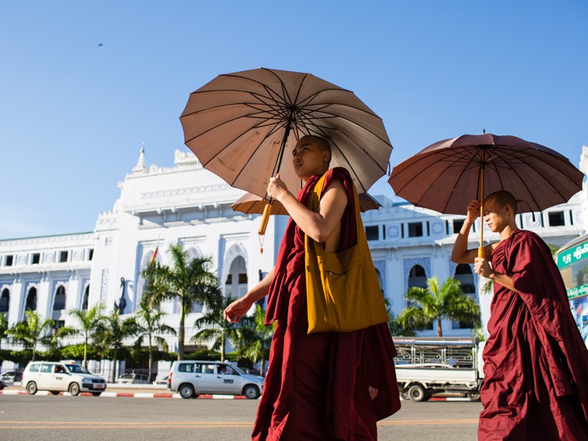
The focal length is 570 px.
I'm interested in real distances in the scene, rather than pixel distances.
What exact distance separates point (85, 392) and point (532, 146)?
762 inches

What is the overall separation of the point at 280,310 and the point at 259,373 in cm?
3017

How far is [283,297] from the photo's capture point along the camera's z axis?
7.71ft

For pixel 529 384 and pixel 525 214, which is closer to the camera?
pixel 529 384

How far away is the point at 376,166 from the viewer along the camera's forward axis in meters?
3.15

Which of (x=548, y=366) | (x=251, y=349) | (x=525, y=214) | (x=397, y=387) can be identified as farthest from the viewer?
(x=525, y=214)

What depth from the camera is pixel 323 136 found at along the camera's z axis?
3.17 m

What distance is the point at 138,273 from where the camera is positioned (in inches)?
1508

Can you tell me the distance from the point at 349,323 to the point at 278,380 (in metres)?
0.35

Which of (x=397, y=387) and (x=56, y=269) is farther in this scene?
(x=56, y=269)

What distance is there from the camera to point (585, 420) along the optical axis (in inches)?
116

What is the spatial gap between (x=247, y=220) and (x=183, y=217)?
4729 millimetres

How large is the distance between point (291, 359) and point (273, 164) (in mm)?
1429

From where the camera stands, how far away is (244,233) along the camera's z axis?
123 feet

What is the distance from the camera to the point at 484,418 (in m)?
3.20

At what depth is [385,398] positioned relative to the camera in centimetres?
246

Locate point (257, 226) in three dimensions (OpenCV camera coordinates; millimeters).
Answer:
(-2375, 405, 36851)

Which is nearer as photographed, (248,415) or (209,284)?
(248,415)

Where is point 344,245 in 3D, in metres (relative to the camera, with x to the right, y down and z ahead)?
(0.22, 0.10, 2.43)

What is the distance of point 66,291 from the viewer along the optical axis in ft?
151

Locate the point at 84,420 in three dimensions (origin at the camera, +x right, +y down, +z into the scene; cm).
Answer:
(-245, 233, 666)

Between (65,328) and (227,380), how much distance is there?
2029 cm

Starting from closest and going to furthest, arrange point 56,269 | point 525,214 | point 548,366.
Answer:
point 548,366
point 525,214
point 56,269
